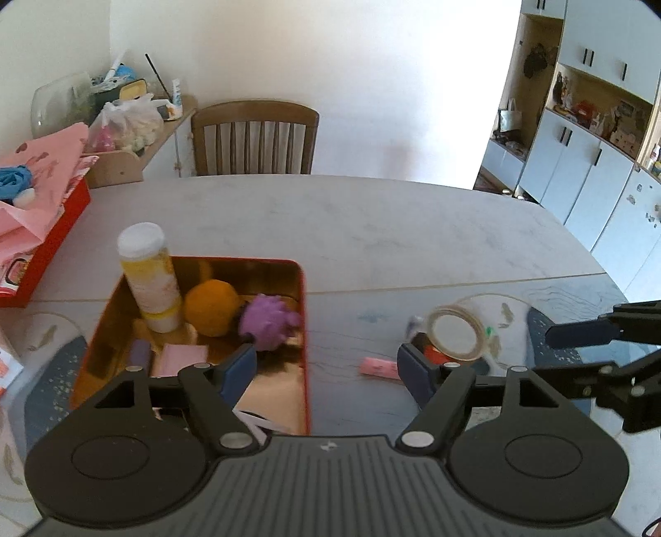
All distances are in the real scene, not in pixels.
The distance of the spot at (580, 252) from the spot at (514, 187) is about 231.5 cm.
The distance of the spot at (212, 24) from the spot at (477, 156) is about 128.4 cm.
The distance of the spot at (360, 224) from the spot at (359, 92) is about 83.6 cm.
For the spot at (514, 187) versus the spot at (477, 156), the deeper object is the spot at (514, 187).
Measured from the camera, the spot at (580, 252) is 52.8 cm away.
